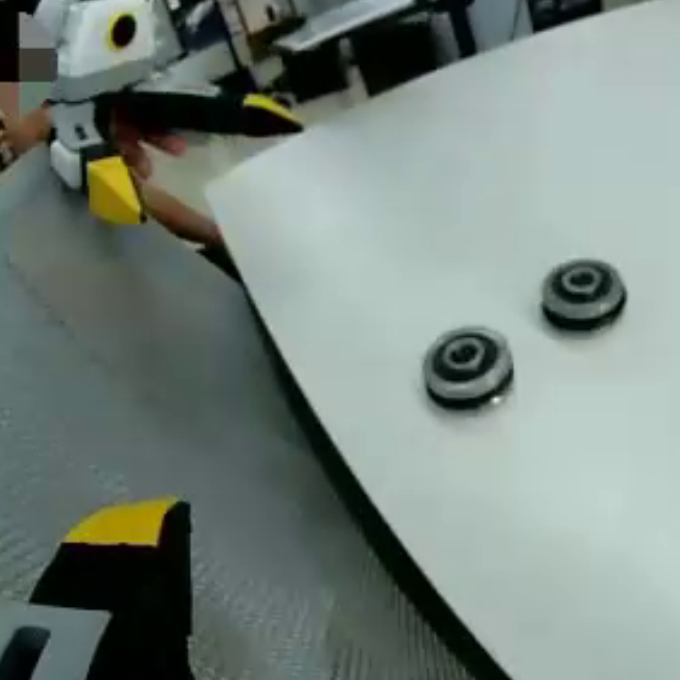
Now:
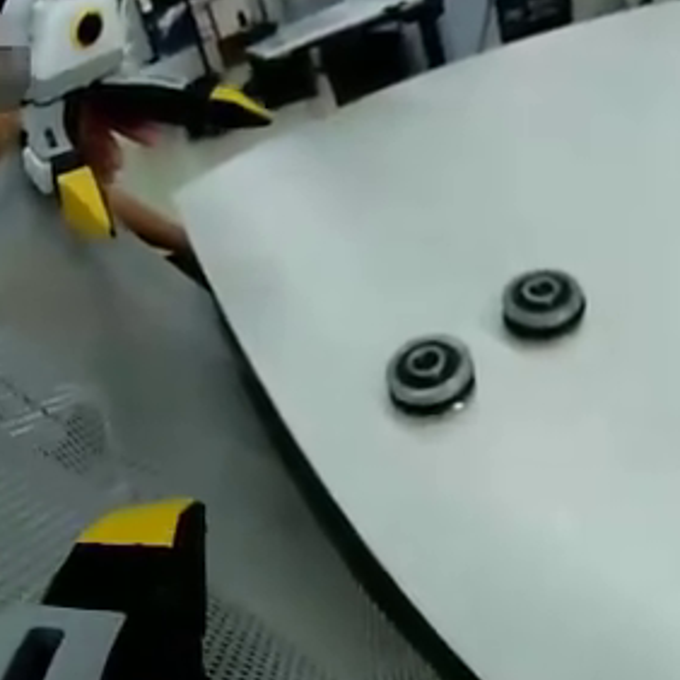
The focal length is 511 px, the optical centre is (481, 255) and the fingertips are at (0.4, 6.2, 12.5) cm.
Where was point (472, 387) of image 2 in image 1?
[510, 380]
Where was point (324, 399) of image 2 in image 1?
[358, 391]
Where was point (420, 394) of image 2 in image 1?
[457, 387]
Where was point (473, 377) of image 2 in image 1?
[511, 370]
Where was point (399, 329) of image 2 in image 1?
[435, 320]
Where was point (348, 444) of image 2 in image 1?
[382, 439]
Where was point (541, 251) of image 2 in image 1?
[578, 240]
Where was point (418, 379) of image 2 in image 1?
[455, 373]
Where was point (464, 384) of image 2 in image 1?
[502, 377]
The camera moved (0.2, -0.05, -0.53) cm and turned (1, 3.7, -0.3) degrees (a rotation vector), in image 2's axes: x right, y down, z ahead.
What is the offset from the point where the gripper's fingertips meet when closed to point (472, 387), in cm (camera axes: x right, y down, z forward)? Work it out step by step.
In image 1: (510, 380)
Lens distortion: small
Without the rotation = (510, 380) rotated by (-1, -3.7, 0.3) degrees = (476, 389)
Parallax in x = 476 - 472 = 4 px, too small to triangulate
Depth ≈ 23.7 cm
Right of the camera ≈ -0.4 cm
Down from the camera ≈ 6.3 cm
From the fingertips = (right, down, depth) - fingertips = (-0.4, 6.3, 23.7) - (0.4, 6.2, 12.5) = (-0.8, 0.1, 11.2) cm
Would closing now pinch that exact spot? no
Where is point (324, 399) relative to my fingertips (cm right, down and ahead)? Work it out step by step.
In image 1: (358, 391)
Lens distortion: small
Without the rotation = (358, 391) rotated by (-1, -3.7, 0.3) degrees = (321, 402)
Parallax in x = 321 - 324 = -3 px, too small to triangulate
Depth ≈ 25.1 cm
Right of the camera ≈ -8.2 cm
Down from the camera ≈ 7.5 cm
From the fingertips = (right, down, depth) - fingertips = (-8.2, 7.5, 25.1) - (0.4, 6.2, 12.5) = (-8.6, 1.3, 12.6) cm
Would closing now pinch that exact spot? no
